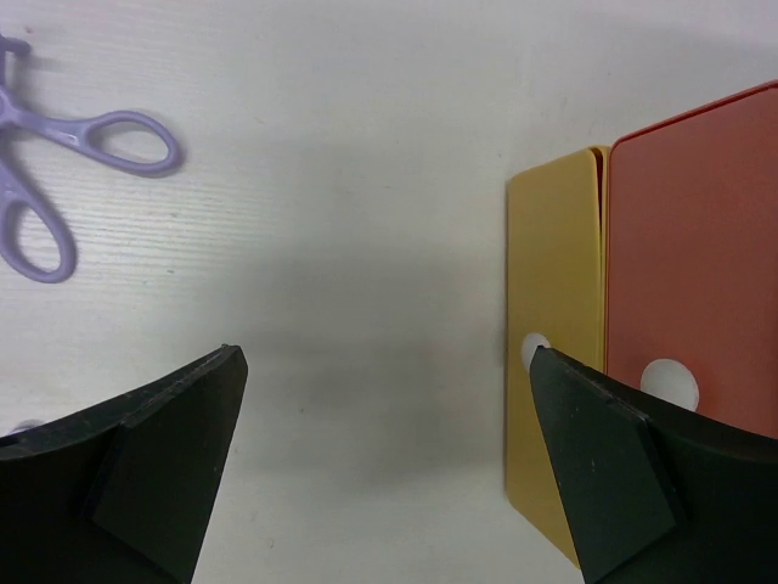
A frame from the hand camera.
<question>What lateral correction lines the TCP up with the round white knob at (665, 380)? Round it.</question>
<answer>9 cm right.</answer>
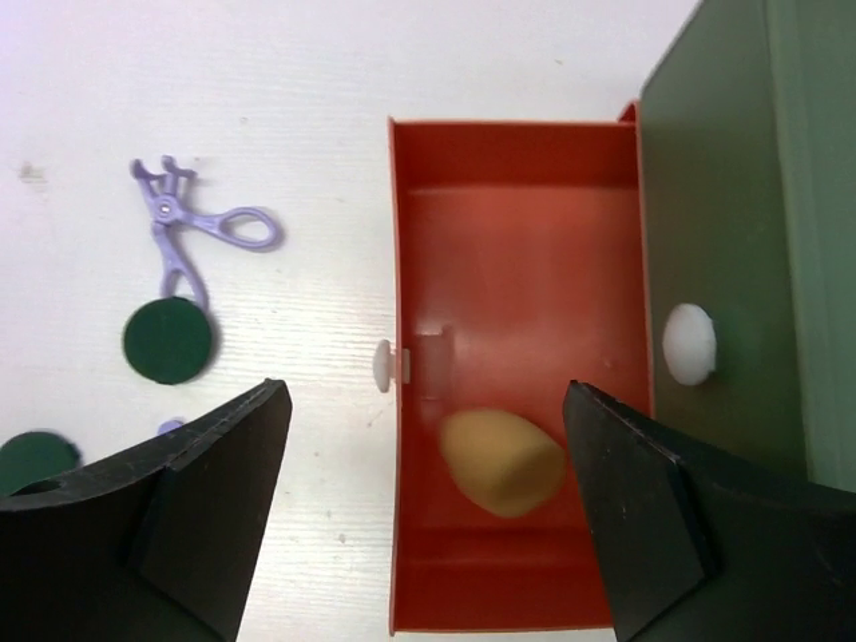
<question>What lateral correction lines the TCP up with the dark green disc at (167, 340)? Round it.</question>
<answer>15 cm left.</answer>
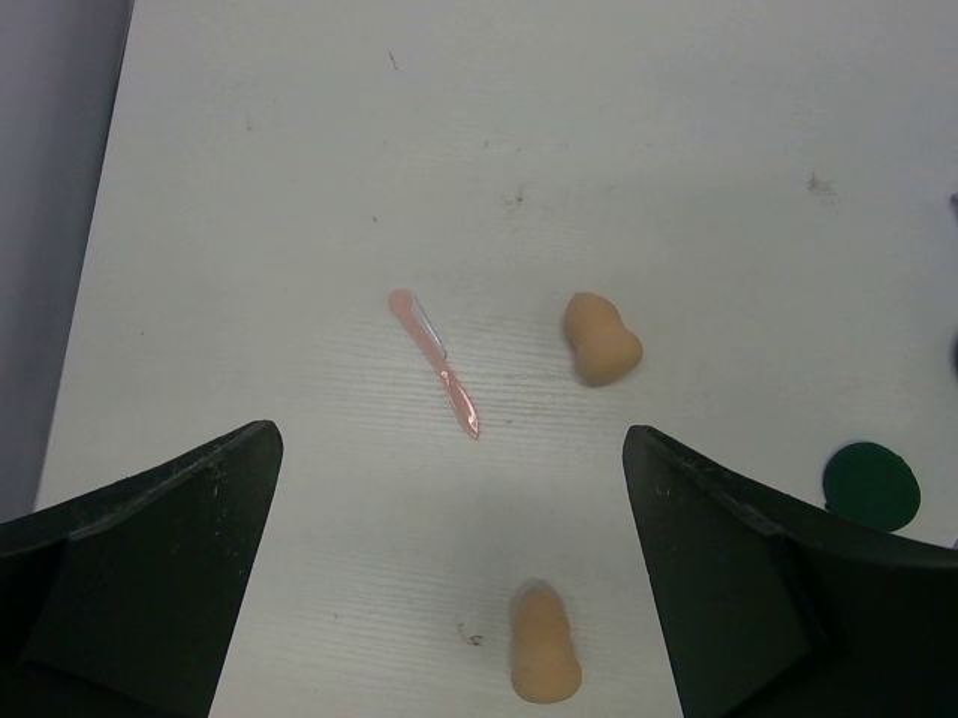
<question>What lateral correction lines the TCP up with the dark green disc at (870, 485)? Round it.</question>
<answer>24 cm right.</answer>
